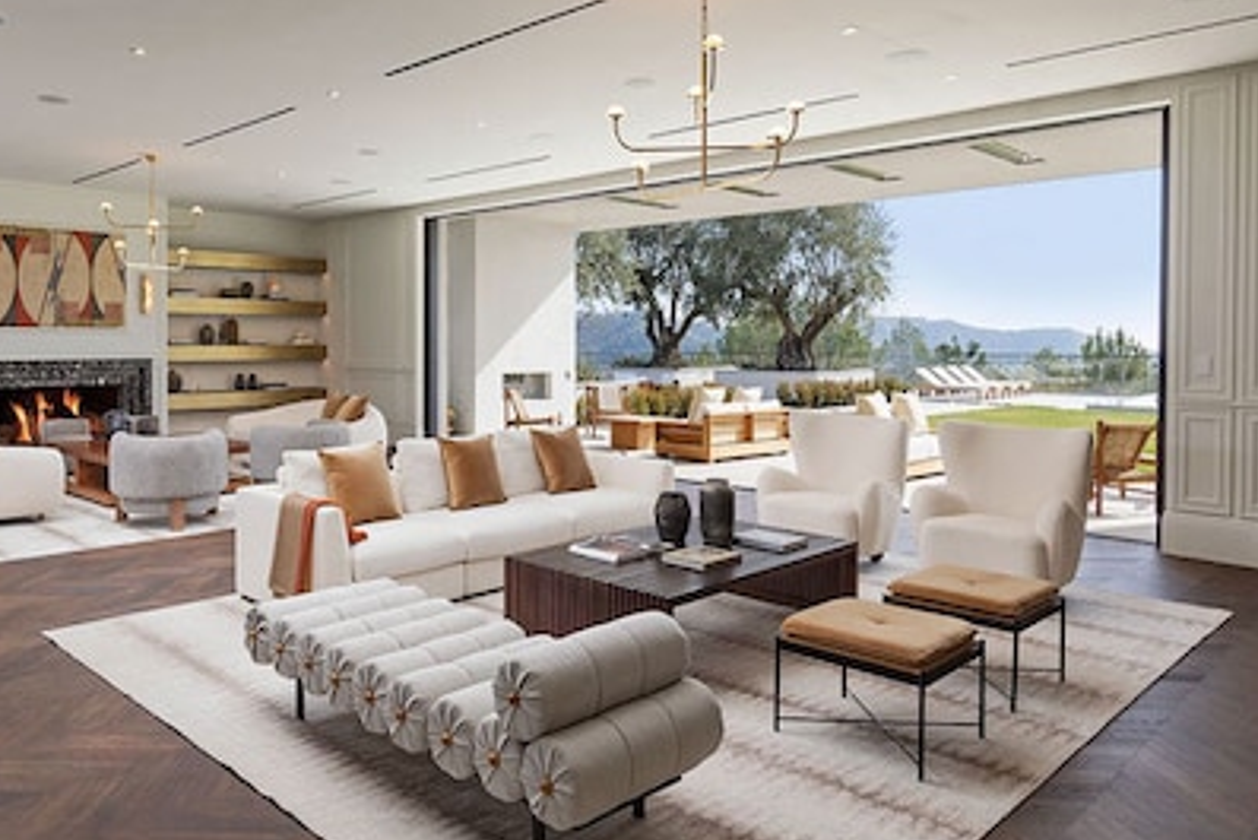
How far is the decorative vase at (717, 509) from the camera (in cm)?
464.5
